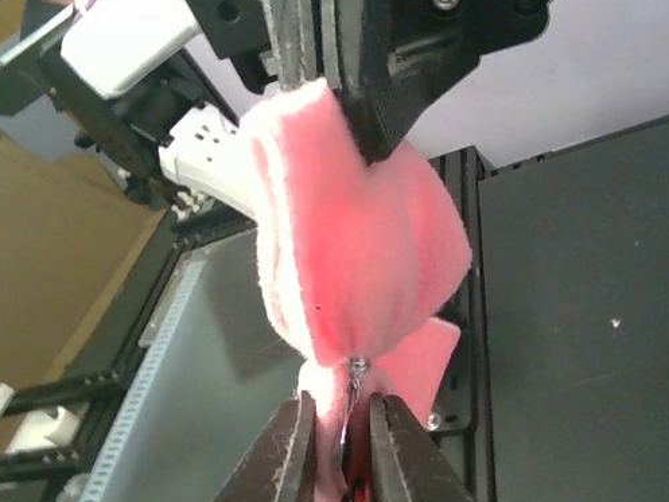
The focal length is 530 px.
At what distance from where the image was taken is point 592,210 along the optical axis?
0.542 meters

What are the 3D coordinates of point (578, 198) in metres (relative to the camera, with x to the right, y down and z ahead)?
(0.261, -0.056, 0.564)

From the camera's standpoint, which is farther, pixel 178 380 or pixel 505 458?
pixel 178 380

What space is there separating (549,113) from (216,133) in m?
0.449

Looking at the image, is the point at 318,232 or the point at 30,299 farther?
the point at 30,299

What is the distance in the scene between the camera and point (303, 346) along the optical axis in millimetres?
85

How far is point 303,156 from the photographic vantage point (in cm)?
7.7

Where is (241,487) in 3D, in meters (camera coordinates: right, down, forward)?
(-0.011, 0.028, 0.063)

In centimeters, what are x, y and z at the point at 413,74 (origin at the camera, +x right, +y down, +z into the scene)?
(1.6, -3.6, 10.7)

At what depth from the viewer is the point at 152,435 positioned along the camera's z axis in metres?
0.659

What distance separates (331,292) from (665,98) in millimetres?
708

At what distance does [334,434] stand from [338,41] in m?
0.063

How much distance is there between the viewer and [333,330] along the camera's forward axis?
0.274ft

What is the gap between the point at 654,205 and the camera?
1.664 feet

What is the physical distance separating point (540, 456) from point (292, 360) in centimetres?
29.8

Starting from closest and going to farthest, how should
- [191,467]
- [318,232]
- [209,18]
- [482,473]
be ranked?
[318,232], [209,18], [482,473], [191,467]

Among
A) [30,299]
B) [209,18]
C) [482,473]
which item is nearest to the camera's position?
[209,18]

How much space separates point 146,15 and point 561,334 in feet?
1.349

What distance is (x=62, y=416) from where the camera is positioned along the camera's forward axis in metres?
0.744

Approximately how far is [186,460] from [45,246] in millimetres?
2786

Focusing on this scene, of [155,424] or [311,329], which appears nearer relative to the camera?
[311,329]

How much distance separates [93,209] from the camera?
128.59 inches

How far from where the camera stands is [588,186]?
56.8 centimetres
